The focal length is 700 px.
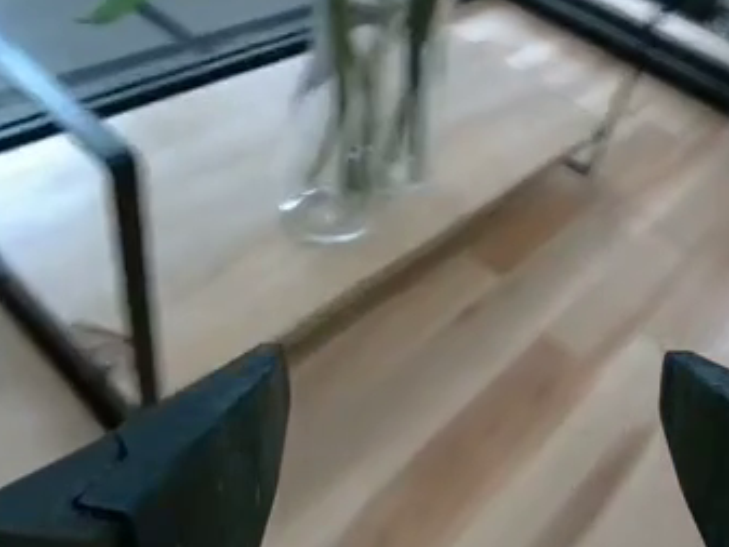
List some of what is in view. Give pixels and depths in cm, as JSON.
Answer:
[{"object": "vase", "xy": [358, 109], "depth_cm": 35.8}]

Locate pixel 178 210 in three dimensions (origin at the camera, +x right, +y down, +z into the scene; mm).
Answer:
(-104, -36, 404)

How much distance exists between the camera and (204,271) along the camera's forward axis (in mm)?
374

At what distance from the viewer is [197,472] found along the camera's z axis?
73 millimetres

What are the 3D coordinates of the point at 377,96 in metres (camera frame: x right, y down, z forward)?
(0.007, -0.091, 0.358)

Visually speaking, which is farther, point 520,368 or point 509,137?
point 509,137

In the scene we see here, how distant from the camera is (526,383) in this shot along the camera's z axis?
0.403 metres

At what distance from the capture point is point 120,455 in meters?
0.071

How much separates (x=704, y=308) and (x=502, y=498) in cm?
22.4

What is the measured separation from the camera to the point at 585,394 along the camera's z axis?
0.401 m

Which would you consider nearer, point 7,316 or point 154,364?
point 154,364

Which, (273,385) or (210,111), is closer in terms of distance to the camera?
(273,385)

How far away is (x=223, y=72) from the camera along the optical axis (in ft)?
1.823

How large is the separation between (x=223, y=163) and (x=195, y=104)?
65 millimetres

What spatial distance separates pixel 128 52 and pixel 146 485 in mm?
2438

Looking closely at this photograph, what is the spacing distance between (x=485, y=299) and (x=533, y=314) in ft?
0.105

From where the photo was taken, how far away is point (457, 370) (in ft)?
1.321

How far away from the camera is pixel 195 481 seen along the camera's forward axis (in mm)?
73
